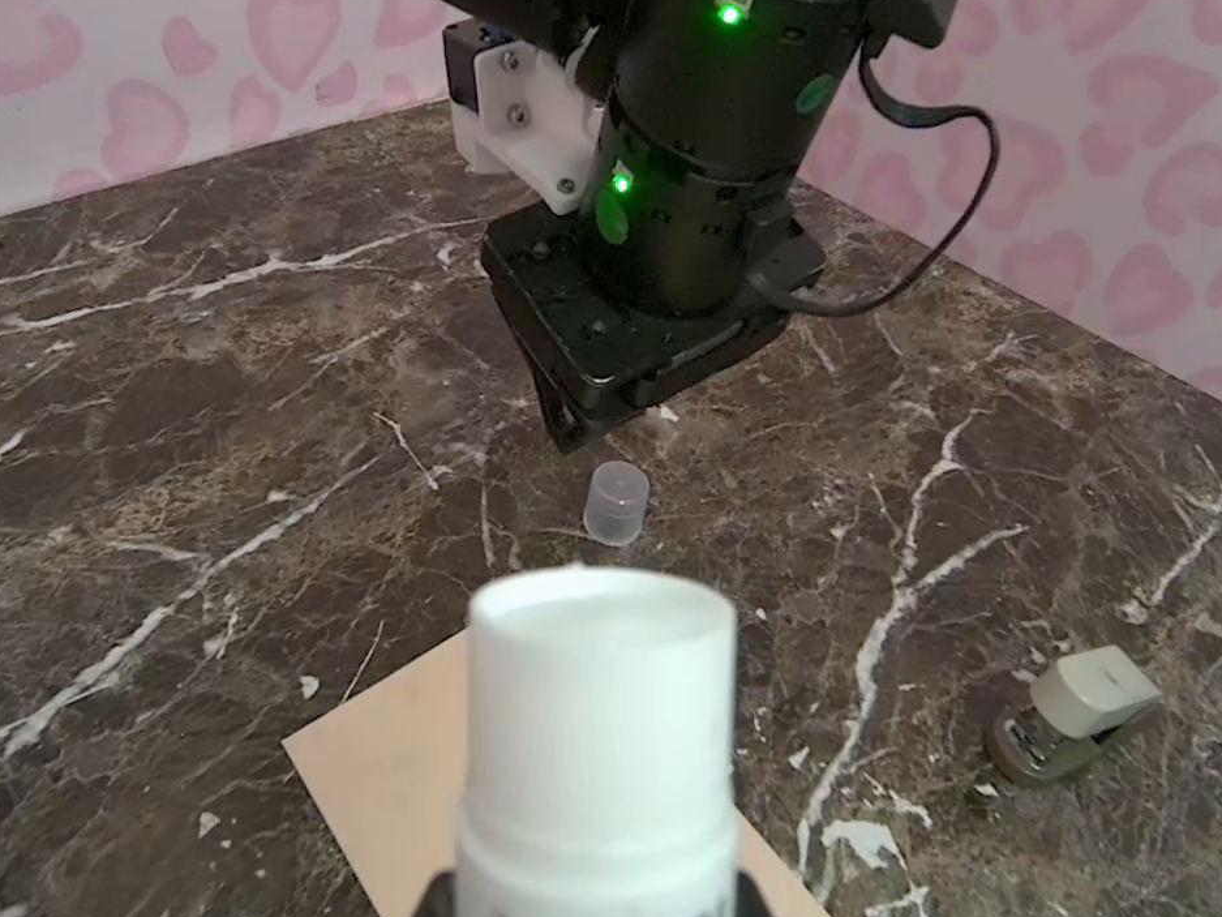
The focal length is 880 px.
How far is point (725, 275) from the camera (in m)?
0.260
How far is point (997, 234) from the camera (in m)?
0.656
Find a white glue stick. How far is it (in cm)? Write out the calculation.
Position in the image: (597, 831)
Endpoints: (455, 883), (733, 889)
Size in pixels = √((733 - 455)² + (889 - 883)²) = 278 px
Actual size ≈ 2.3 cm
Depth = focal length × actual size / size in pixels = 880 × 2.3 / 278 = 7.3 cm
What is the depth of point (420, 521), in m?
0.377
